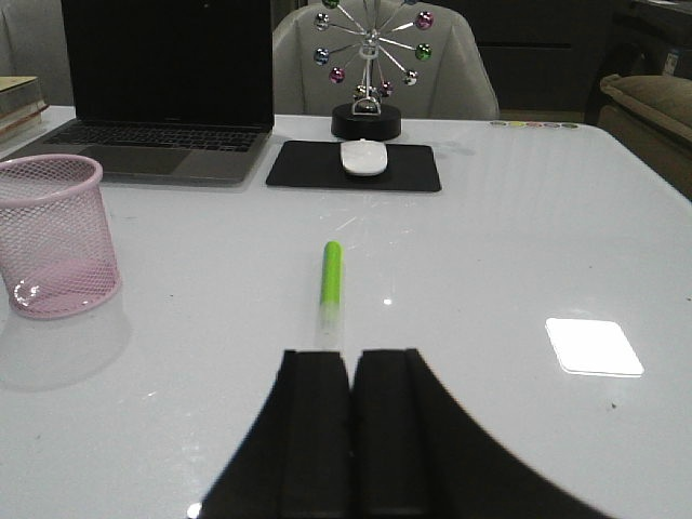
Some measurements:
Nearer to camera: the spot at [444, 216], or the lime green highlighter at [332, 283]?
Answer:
lime green highlighter at [332, 283]
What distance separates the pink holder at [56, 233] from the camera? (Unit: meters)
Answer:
0.376
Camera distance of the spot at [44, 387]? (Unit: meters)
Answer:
0.343
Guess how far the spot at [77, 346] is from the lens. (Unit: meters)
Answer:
0.377
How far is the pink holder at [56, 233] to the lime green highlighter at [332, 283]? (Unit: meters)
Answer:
0.202
